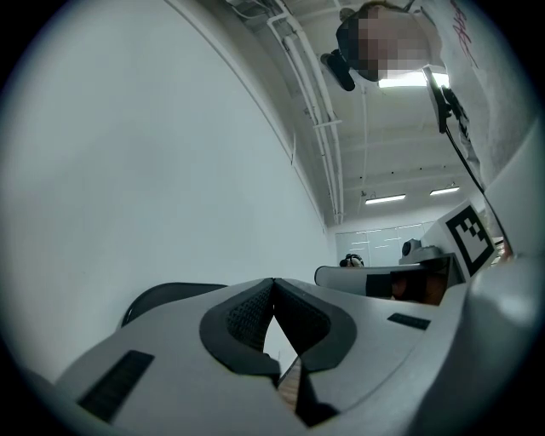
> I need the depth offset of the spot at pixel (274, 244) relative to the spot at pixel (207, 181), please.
by 381 mm
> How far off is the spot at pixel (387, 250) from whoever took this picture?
The depth is 3225 mm.
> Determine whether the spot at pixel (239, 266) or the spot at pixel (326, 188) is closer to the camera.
The spot at pixel (239, 266) is the nearer one.
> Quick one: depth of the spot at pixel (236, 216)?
Close to 526 mm.
